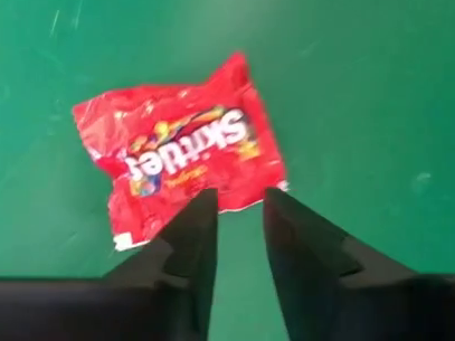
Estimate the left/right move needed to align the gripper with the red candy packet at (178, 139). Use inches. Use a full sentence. I need to move sideways to line up with the red candy packet at (178, 139), and the move is 1.0 inches to the left.
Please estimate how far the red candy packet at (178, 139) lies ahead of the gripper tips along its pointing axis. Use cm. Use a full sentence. Counting only the direction the gripper points, the red candy packet at (178, 139) is ahead of the jaw tips by 5.8 centimeters.
